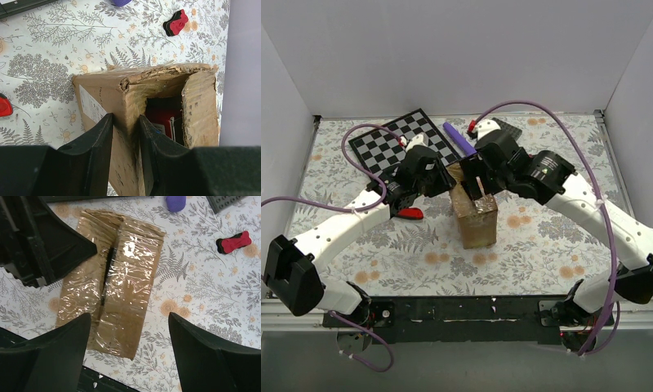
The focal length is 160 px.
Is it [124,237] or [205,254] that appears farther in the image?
[205,254]

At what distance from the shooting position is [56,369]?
8.1 cm

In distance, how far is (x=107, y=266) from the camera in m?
0.22

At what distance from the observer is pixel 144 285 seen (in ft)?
0.64

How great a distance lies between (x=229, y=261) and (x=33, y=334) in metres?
0.55

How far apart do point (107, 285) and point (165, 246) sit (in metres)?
0.27

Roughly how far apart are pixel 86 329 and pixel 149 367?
0.35 meters

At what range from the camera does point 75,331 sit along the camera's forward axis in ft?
0.35

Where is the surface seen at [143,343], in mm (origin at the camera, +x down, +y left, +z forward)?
(131, -33, 423)

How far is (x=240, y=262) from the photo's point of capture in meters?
0.42

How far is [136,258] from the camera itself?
194 mm

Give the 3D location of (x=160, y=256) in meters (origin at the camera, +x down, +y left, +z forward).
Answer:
(-0.095, -0.078, 0.414)

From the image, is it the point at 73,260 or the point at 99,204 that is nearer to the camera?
the point at 73,260

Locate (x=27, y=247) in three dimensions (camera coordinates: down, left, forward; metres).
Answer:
(-0.039, 0.087, 0.135)

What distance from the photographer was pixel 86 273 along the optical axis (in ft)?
0.66

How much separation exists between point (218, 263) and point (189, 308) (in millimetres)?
139

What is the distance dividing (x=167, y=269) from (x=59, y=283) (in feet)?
0.91

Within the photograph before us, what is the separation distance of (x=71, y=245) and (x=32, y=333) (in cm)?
33.9

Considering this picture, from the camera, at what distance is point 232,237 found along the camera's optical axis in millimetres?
409

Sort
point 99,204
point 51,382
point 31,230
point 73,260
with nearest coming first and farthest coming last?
point 51,382 → point 31,230 → point 73,260 → point 99,204

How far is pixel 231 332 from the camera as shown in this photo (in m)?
0.43

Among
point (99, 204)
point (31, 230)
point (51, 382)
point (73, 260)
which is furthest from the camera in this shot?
point (99, 204)

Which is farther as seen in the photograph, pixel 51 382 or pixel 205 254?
pixel 205 254
